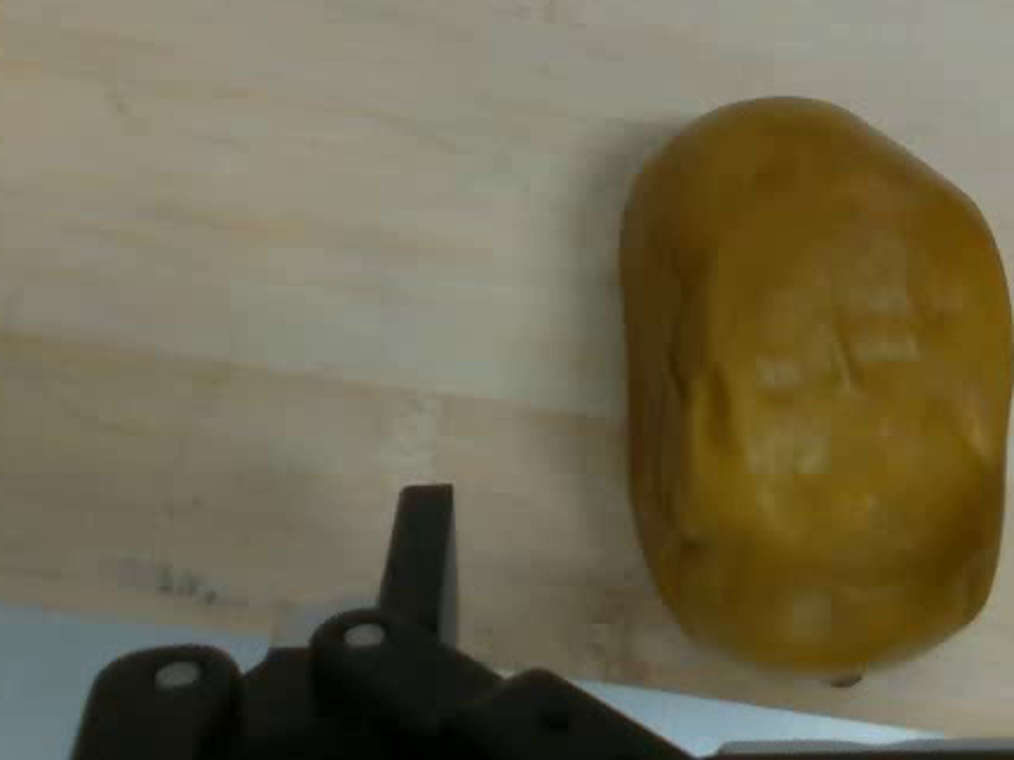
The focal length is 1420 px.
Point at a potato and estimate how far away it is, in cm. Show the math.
Location: (820, 336)
Edges: (808, 102), (832, 671)
Span in the image = sqrt((832 - 808)^2 + (671 - 102)^2) = 570 px
Real span ≈ 8.4 cm
Depth = focal length * real span / span in the image = 1420 * 8.4 / 570 = 20.9 cm
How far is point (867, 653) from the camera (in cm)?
19.8
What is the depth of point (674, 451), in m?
0.198
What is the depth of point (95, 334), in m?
0.234
